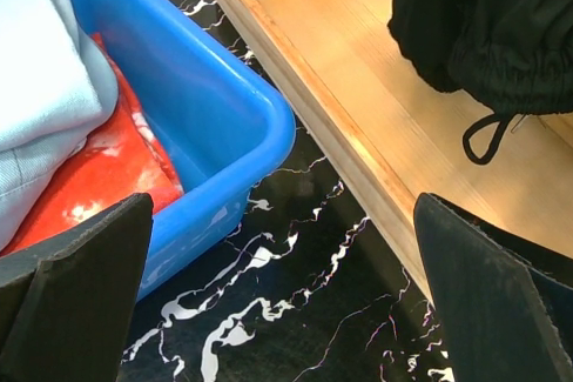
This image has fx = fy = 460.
(1) Give the horizontal offset in the image from the fingertips to the blue bin located at (248, 105). I need it in centimetres. Positive means right.
Solution: -2.4
(2) The blue bin located at (248, 105) — how far ahead of the fingertips along the approach axis? I need it in centimetres.
Solution: 13.8
